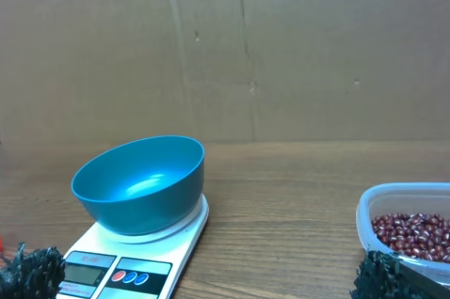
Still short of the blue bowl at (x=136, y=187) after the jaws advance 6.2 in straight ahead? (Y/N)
Y
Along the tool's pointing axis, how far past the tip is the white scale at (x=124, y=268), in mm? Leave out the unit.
183
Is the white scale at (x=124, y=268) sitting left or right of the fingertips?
left
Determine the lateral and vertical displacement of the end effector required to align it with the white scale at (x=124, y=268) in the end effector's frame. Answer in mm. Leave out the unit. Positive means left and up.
+100, -186
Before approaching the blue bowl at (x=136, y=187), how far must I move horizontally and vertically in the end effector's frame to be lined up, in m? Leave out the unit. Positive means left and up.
+0.116, -0.164
